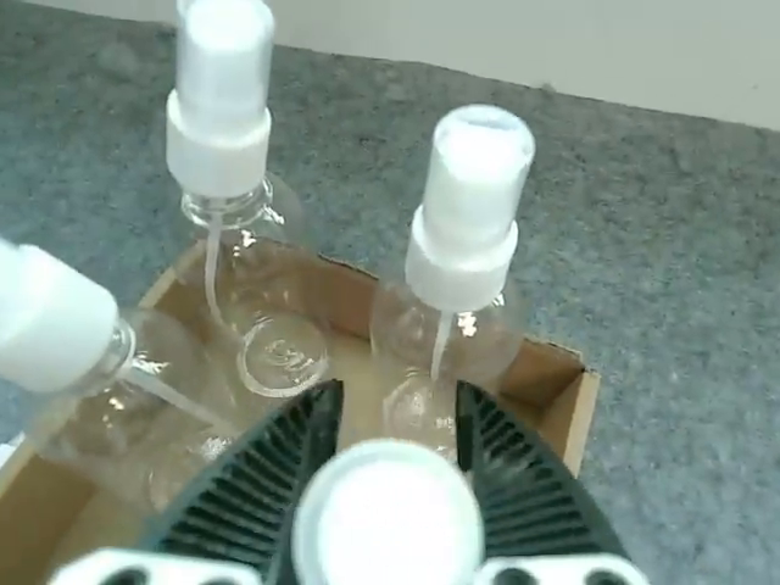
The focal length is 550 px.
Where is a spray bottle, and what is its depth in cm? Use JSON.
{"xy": [128, 401], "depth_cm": 11.7}
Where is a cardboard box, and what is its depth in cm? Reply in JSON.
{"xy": [55, 517], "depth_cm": 17.5}
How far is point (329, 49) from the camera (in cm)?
33.9
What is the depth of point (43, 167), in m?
0.279
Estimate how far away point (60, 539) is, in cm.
18.0
